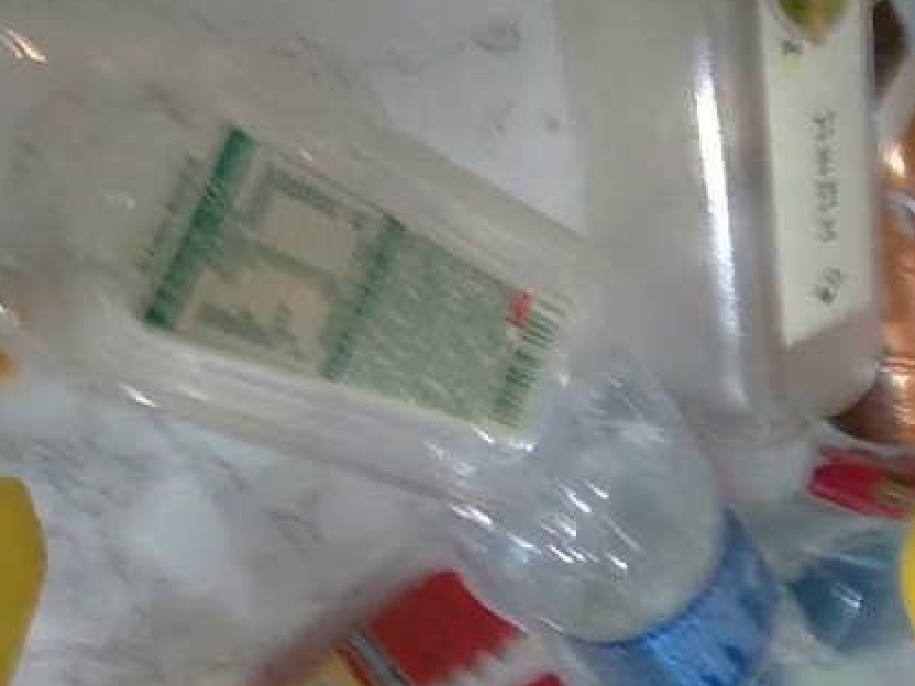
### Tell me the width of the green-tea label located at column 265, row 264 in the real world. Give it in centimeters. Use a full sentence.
The breadth of the green-tea label located at column 265, row 264 is about 2.7 cm.

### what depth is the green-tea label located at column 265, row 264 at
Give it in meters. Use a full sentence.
The estimated depth of the green-tea label located at column 265, row 264 from the camera is 0.123 m.

